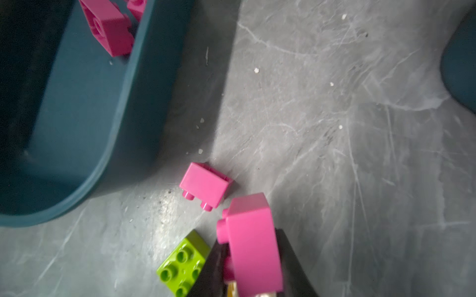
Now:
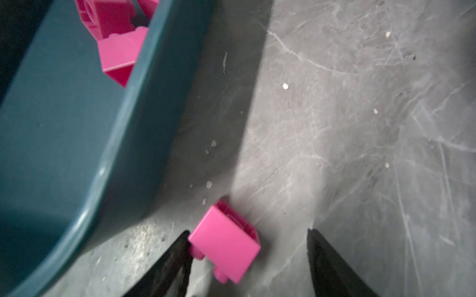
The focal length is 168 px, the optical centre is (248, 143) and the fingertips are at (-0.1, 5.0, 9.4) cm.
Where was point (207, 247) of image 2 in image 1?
[193, 189]
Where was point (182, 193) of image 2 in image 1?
[181, 159]
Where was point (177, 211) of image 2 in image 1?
[178, 172]
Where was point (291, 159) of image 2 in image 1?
[262, 128]
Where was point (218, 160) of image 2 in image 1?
[206, 132]
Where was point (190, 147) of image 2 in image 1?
[184, 124]
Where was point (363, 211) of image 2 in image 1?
[320, 163]
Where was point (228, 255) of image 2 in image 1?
[211, 191]
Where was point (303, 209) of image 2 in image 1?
[272, 164]
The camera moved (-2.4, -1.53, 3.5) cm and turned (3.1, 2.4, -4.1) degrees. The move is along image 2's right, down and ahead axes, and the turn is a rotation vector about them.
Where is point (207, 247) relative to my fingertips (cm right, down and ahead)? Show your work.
Match in image 1: (193, 189)
Lens distortion: small
Corrected for the turn = (193, 189) rotated by (-3.1, -2.4, 4.1) degrees = (181, 195)
Shift in y = 195 - 247 = -52 px
Pixels from centre = 195 - 143 = 52 px
Depth = (focal length · move down - pixels from centre · move ahead) / shift = (168 · (-1.53) - 52 · 3.5) / (-52) = (-257.04 - 182) / (-52) = -439.04 / (-52) = 8.4 cm
Right of the camera ≈ -2.1 cm
Down from the camera ≈ 5.0 cm
From the fingertips = (right, down, depth) - fingertips = (-2.1, 5.0, 8.4) - (-0.1, 5.0, 9.4) = (-2.0, 0.0, -1.0) cm
Between the fingers? yes
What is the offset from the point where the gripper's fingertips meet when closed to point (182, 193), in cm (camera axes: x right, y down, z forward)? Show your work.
Match in image 1: (181, 159)
Lens distortion: small
Corrected for the turn = (181, 159) rotated by (-3.1, -2.4, 4.1) degrees = (171, 163)
Shift in y = 163 - 193 = -30 px
Pixels from centre = 163 - 143 = 20 px
Depth = (focal length · move down - pixels from centre · move ahead) / shift = (168 · (-1.53) - 20 · 3.5) / (-30) = (-257.04 - 70) / (-30) = -327.04 / (-30) = 10.9 cm
Right of the camera = (x - centre x) · depth / focal length = (182 - 248) · 10.9 / 168 = -4.3 cm
Down from the camera = (y - centre y) · depth / focal length = (193 - 143) · 10.9 / 168 = 3.2 cm
From the fingertips = (right, down, depth) - fingertips = (-4.3, 3.2, 10.9) - (-0.1, 5.0, 9.4) = (-4.2, -1.8, 1.5) cm
Between the fingers? no
